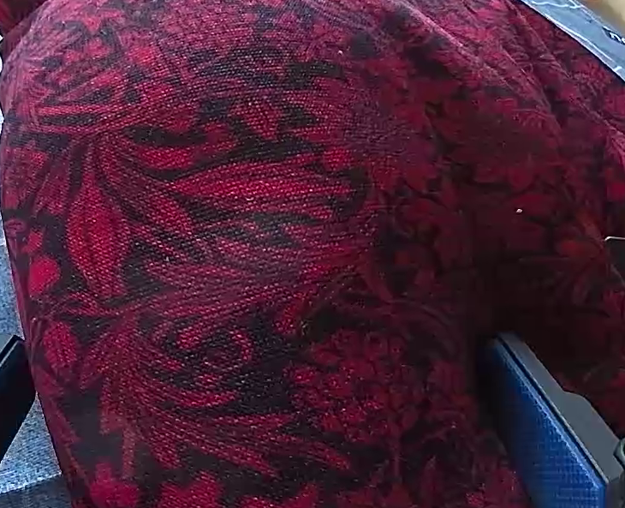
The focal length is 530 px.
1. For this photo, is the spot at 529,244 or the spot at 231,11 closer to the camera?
the spot at 231,11
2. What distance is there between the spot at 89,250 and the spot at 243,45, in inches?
2 inches
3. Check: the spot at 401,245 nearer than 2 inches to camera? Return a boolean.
false
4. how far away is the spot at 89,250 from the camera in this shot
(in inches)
3 inches
